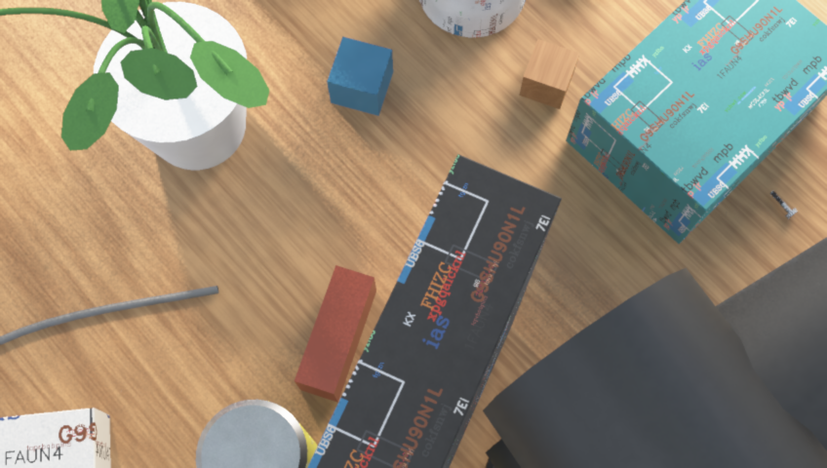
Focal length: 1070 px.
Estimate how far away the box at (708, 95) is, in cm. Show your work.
True size ≈ 11.7 cm
Edge pixels: (648, 35), (767, 154)
Size in the image = √((767 - 648)² + (154 - 35)²) = 168 px
Distance from the camera = focal length · true size / size in the image = 1070 · 11.7 / 168 = 74.5 cm
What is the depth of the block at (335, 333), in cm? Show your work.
True size ≈ 8.8 cm
Edge pixels: (315, 394), (357, 272)
Size in the image = √((357 - 315)² + (394 - 272)²) = 129 px
Distance from the camera = focal length · true size / size in the image = 1070 · 8.8 / 129 = 73.0 cm
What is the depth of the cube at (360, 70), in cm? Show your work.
True size ≈ 5.0 cm
Edge pixels: (351, 107), (368, 44)
Size in the image = √((368 - 351)² + (107 - 44)²) = 65 px
Distance from the camera = focal length · true size / size in the image = 1070 · 5.0 / 65 = 82.3 cm
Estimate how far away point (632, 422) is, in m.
0.317
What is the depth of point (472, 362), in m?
0.478
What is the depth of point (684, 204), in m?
0.733
